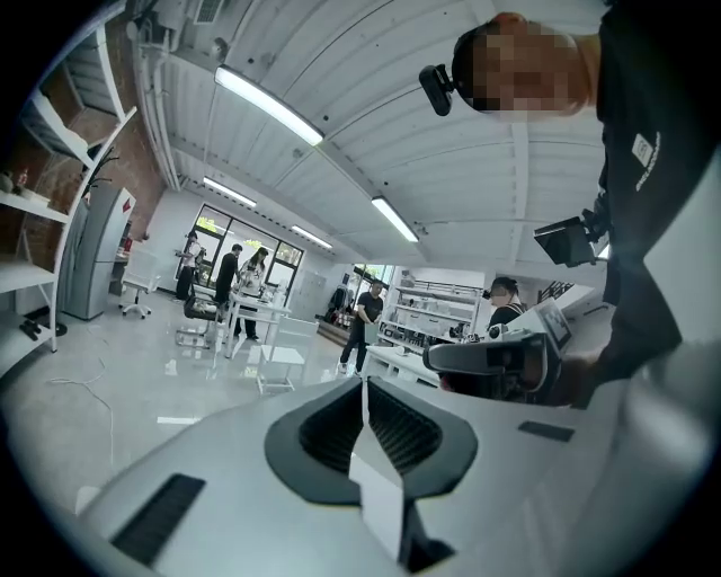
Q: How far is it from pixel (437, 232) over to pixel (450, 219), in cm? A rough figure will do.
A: 43
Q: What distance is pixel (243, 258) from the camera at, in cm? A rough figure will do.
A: 432
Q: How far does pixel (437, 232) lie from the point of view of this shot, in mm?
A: 2856
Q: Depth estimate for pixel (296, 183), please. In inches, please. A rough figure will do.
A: 100
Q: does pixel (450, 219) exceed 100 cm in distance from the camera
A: yes
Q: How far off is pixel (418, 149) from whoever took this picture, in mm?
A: 1459
